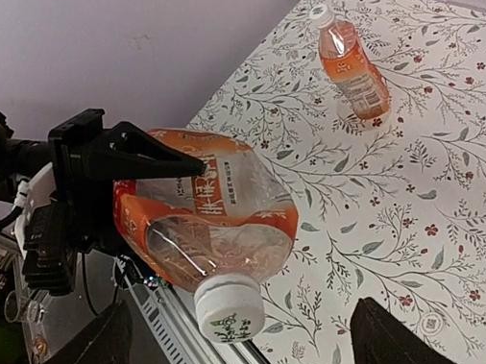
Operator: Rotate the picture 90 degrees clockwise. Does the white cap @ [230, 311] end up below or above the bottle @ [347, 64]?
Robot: Above.
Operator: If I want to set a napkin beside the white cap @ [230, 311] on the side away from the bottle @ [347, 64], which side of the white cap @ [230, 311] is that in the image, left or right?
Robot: Left.
